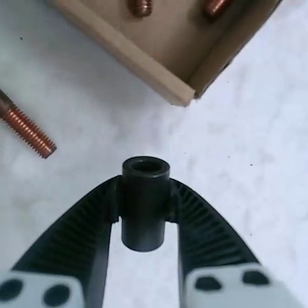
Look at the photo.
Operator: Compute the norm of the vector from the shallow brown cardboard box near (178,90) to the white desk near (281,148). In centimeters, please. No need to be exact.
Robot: 8cm
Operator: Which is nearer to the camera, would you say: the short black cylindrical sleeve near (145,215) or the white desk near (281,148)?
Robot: the short black cylindrical sleeve
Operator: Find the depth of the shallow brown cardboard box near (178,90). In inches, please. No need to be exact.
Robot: 4in
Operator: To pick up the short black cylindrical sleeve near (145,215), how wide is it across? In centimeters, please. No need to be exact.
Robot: 2cm
